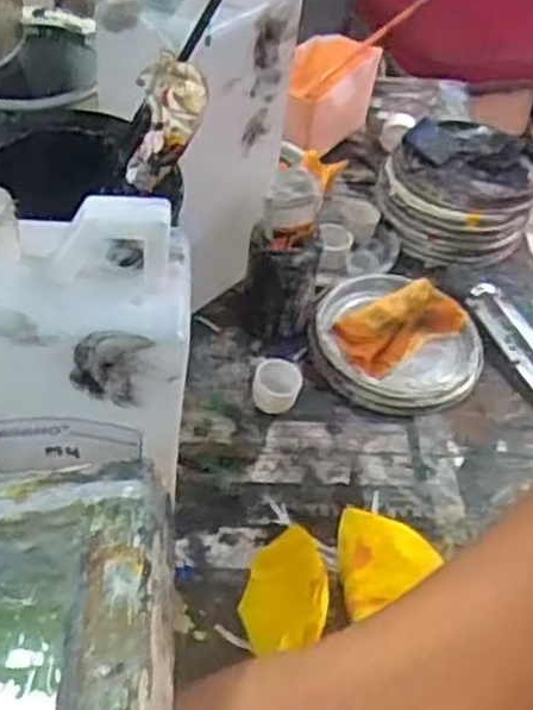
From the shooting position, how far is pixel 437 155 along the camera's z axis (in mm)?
647

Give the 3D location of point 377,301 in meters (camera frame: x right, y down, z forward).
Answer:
(0.070, -0.035, 0.580)

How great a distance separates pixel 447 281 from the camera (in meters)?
0.61

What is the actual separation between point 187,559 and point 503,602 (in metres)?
0.18

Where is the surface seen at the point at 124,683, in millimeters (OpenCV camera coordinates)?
(-40, 91, 246)

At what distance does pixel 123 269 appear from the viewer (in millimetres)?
313

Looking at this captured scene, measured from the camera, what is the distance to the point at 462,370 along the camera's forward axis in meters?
0.56

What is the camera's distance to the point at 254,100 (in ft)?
1.52

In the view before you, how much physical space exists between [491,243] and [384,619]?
37.0 centimetres

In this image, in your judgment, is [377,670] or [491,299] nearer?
[377,670]

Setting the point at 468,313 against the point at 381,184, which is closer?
the point at 468,313

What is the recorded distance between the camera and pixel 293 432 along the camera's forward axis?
0.52m

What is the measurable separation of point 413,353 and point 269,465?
124mm

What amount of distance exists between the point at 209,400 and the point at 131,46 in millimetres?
200

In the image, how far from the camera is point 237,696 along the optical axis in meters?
0.29

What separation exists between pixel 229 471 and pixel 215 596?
7.2cm

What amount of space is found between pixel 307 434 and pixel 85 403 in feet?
0.70

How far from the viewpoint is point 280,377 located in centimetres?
52.4

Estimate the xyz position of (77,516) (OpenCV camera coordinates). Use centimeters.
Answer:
(-6.2, 5.3, 28.6)

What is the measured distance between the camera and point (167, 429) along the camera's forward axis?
1.086 feet

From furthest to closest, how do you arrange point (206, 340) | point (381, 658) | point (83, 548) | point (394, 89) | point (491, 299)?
point (394, 89) > point (491, 299) > point (206, 340) > point (381, 658) > point (83, 548)

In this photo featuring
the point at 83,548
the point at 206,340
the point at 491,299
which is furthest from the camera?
the point at 491,299

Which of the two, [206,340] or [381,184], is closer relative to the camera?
[206,340]
